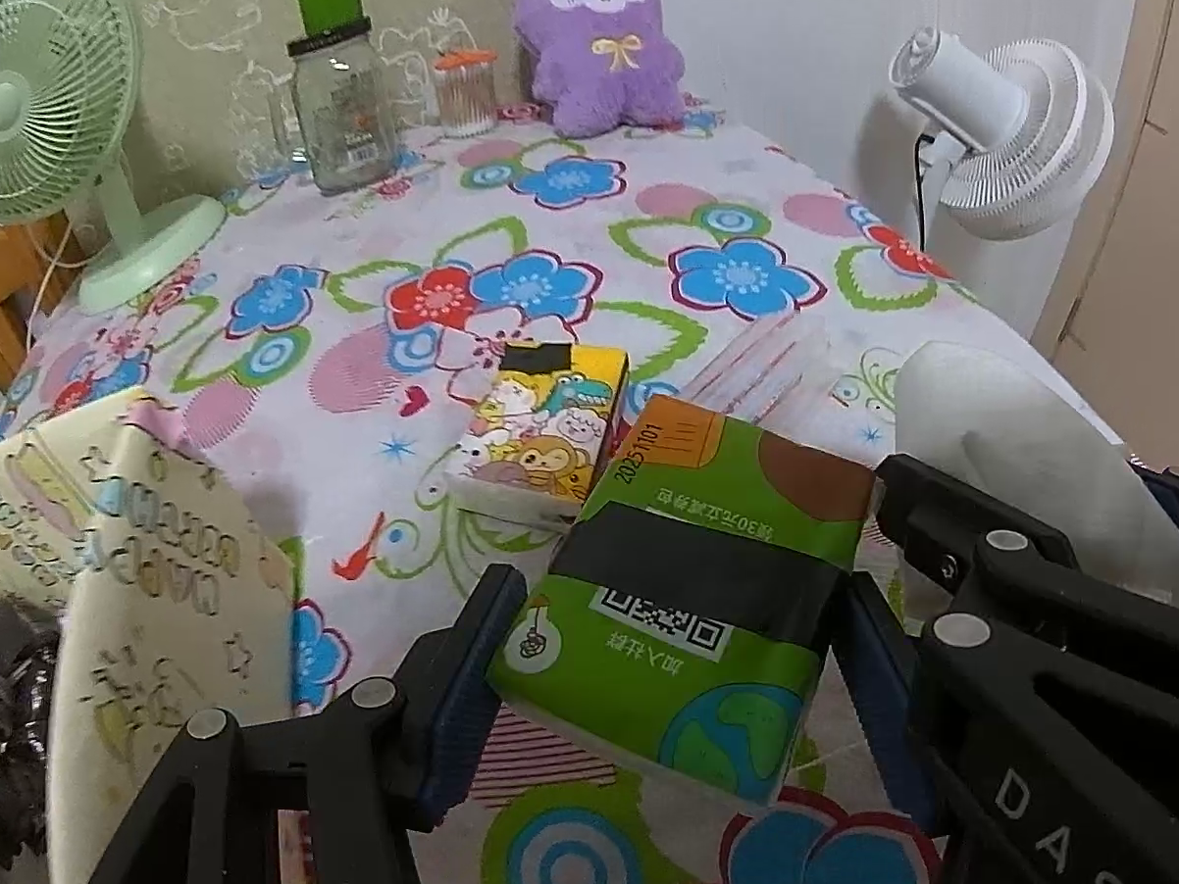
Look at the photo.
The real width of the green tissue pack is roughly 4.9 cm.
A straight line from the green tissue pack at (670,640) to the purple plush animal at (589,12) would be 51.5 cm long.
Comparing the yellow cartoon-print fabric bin with the purple plush animal, the object at greater depth is the purple plush animal.
